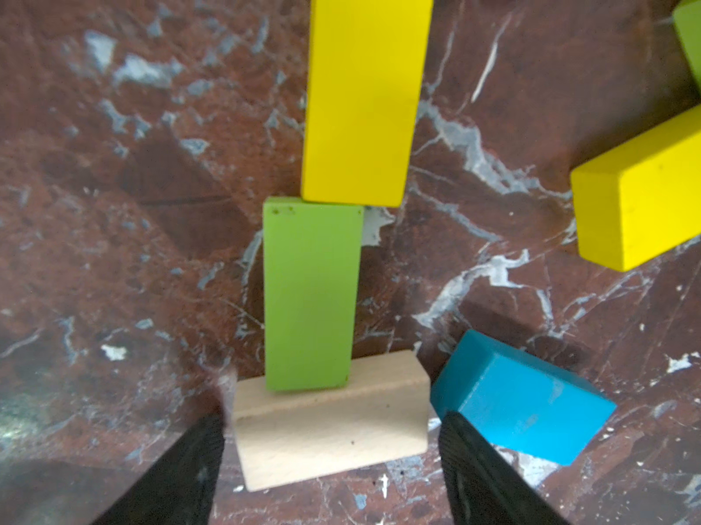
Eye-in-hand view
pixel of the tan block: (330, 423)
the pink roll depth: not in this picture
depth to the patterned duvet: not visible
